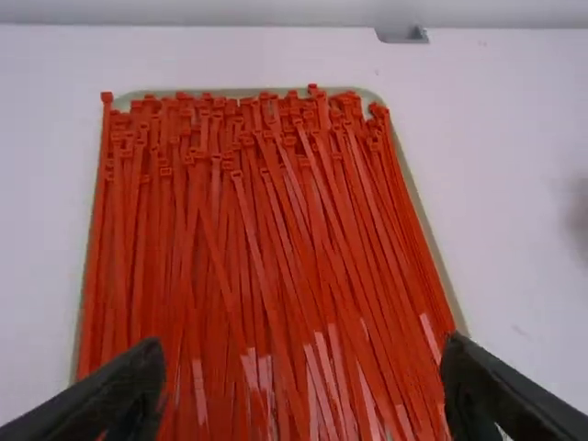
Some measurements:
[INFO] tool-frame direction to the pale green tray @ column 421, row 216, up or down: Down.
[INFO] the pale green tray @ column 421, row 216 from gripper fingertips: 236 mm.
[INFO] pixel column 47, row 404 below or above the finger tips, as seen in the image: Below.
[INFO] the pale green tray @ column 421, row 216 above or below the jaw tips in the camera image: Above.
